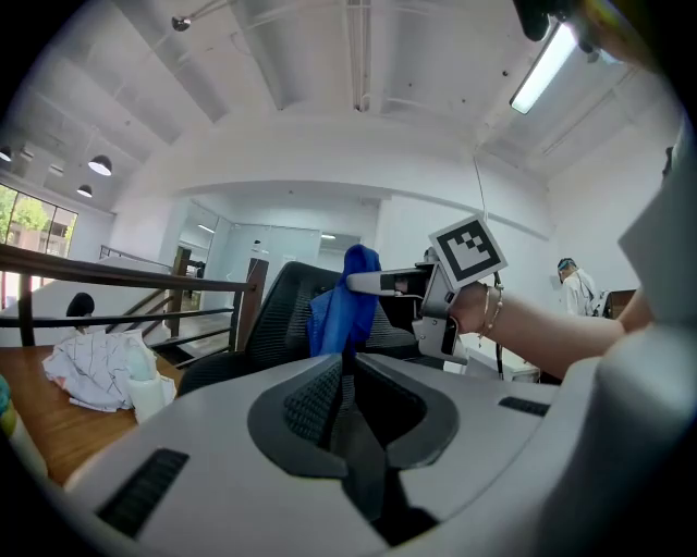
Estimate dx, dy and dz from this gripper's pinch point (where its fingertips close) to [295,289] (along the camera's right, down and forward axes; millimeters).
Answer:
(-74, -35, 99)

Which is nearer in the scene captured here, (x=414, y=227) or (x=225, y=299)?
(x=414, y=227)

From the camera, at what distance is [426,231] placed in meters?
1.470

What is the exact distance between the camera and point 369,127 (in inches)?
63.39

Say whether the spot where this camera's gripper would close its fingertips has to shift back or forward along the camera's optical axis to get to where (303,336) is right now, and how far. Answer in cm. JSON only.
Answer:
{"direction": "forward", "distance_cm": 10.3}

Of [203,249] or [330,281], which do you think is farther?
[203,249]

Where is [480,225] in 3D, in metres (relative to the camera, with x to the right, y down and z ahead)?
(0.144, -0.054, 0.144)

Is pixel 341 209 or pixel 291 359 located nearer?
pixel 291 359

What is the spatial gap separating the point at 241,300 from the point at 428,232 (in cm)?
191.9

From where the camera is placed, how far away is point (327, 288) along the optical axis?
26.9cm

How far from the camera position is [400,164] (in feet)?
4.989

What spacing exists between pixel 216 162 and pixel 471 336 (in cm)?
379.8

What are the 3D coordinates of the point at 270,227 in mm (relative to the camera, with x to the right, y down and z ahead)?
(-1799, -1143, 3641)

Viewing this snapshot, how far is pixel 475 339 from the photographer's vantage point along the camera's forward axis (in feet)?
4.223

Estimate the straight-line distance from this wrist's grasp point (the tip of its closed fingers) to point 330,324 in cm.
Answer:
10.3

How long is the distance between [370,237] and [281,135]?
2.447 m

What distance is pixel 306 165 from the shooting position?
5.207 feet

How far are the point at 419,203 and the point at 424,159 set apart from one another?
0.591 m

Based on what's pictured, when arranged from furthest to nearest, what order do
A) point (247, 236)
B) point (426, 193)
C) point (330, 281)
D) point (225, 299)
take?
1. point (247, 236)
2. point (225, 299)
3. point (426, 193)
4. point (330, 281)

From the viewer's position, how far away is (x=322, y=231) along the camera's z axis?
353.7cm

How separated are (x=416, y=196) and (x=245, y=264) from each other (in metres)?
3.775

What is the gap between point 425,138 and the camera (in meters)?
1.547

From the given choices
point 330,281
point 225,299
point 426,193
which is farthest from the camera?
point 225,299

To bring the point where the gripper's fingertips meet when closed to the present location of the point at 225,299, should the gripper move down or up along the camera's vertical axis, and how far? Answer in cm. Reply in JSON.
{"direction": "down", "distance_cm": 47.5}

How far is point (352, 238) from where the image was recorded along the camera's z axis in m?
3.707

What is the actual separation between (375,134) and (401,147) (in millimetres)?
362

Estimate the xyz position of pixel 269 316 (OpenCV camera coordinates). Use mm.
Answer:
(-85, 45, 170)
